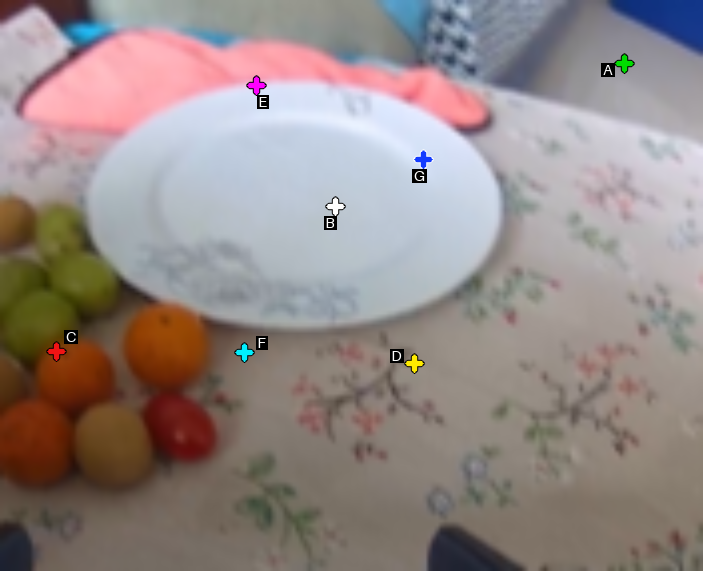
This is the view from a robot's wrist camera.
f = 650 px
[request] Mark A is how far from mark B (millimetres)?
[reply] 1334 millimetres
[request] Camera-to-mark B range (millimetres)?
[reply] 324 millimetres
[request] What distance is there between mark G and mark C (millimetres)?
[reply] 218 millimetres
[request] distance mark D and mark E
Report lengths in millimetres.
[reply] 220 millimetres
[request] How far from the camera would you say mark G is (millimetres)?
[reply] 352 millimetres
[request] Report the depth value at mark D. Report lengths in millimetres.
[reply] 258 millimetres
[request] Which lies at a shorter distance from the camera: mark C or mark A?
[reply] mark C
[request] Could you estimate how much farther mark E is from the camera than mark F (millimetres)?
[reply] 134 millimetres
